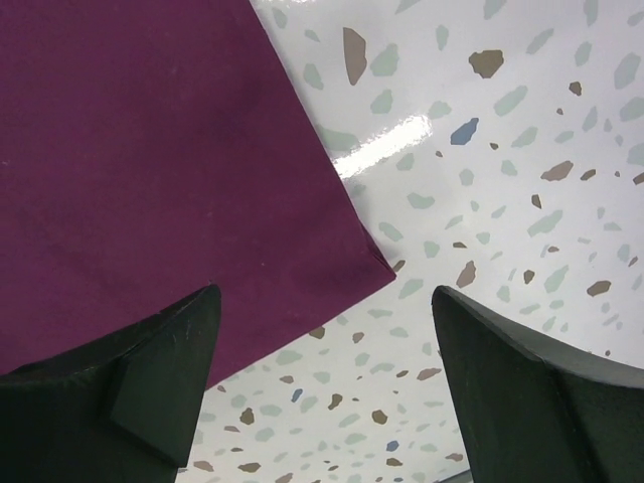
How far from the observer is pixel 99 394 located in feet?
0.236

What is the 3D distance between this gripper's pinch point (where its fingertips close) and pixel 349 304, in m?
0.116

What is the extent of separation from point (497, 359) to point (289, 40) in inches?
7.07

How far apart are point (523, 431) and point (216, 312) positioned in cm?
10.5

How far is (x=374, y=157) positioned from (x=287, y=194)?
0.056m

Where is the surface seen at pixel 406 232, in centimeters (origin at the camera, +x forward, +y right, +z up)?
(26.2, 5.0, 1.0)

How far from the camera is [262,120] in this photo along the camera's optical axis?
21.5cm

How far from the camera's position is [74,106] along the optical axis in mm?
200

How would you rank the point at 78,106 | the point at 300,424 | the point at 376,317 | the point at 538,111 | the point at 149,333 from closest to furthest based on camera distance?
the point at 149,333 → the point at 78,106 → the point at 538,111 → the point at 376,317 → the point at 300,424

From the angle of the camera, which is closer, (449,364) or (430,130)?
(449,364)

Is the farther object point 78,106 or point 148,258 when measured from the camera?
point 148,258

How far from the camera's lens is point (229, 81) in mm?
204

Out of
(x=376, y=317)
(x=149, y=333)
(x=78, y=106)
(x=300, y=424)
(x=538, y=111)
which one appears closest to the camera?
(x=149, y=333)

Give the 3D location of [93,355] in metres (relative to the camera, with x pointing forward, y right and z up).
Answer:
(0.083, -0.050, -0.023)

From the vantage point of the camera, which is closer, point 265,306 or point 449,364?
point 449,364

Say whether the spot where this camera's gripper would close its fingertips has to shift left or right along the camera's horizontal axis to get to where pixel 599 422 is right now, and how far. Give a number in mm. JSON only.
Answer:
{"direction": "right", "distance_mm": 42}

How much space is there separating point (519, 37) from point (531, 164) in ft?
0.249

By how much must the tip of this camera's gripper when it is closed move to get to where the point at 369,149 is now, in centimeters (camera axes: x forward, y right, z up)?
(8.3, 2.5, 7.5)

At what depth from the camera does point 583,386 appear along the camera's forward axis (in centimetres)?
6.3

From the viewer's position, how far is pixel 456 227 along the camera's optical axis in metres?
0.265

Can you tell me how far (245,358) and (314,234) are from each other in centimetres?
10.1

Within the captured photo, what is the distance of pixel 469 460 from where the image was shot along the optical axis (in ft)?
0.373

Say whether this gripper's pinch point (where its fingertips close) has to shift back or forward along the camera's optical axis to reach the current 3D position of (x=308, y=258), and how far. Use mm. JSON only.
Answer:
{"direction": "forward", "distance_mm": 108}

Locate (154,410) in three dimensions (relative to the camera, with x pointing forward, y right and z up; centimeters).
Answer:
(9.4, -4.2, -3.9)

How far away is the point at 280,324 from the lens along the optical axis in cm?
26.9

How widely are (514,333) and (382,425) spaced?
291mm

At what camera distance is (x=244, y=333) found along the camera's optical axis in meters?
0.271
